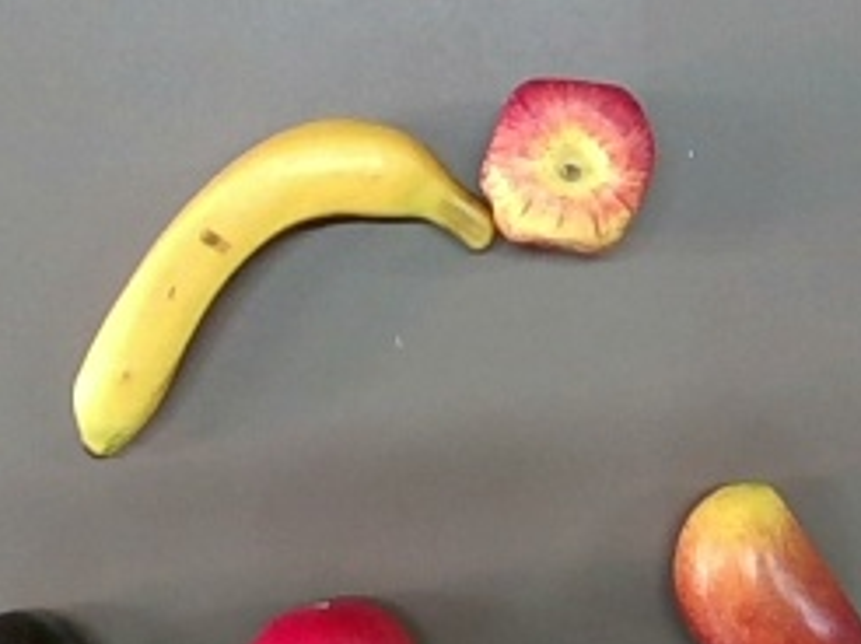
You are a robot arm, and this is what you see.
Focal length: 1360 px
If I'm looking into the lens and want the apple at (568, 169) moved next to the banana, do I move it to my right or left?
Right.
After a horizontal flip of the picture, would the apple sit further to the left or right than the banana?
Left.
